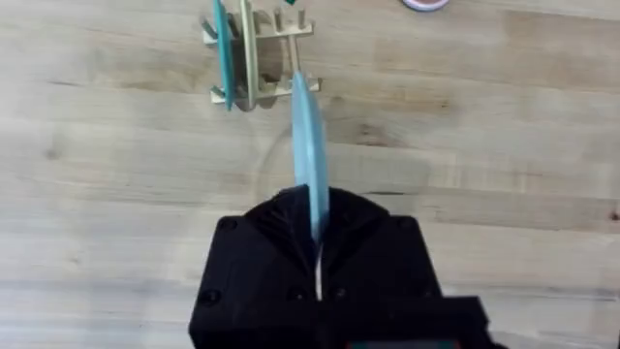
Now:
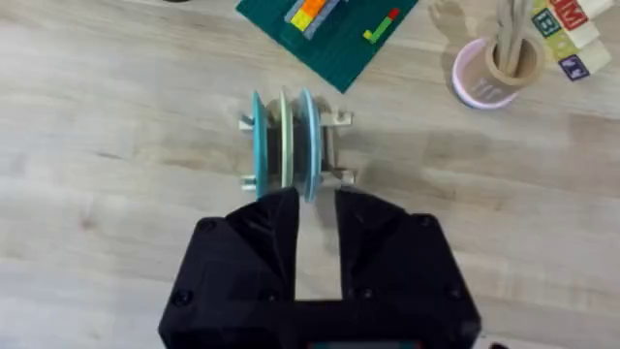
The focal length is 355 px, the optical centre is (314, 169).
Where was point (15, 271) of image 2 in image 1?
out of view
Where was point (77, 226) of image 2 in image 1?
[42, 156]
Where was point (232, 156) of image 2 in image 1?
[189, 75]
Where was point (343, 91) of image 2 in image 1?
[291, 3]
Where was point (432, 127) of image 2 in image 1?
[379, 33]
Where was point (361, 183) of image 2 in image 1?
[321, 91]
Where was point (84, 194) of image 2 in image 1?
[44, 124]
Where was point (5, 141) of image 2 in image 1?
out of view
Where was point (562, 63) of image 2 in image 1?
out of view
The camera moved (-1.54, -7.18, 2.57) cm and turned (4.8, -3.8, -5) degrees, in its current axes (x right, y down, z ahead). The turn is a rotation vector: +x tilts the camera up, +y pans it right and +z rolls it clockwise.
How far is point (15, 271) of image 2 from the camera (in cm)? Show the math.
Match in image 1: out of view, so can't triangulate
Depth by eye ≈ 41.1 cm
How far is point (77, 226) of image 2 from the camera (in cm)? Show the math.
Match in image 1: (42, 156)
Lens distortion: small
With the camera's turn undone = (42, 156) rotated by (-4.8, 3.8, 5) degrees = (79, 164)
Shift in y = 164 - 226 = -62 px
Pixels from centre = 164 - 169 = -5 px
Depth = (focal length * move down - pixels from centre * move ahead) / shift = (355 * (-7.18) - (-5) * 2.57) / (-62) = (-2548.9 - (-12.85)) / (-62) = -2536.05 / (-62) = 40.9 cm
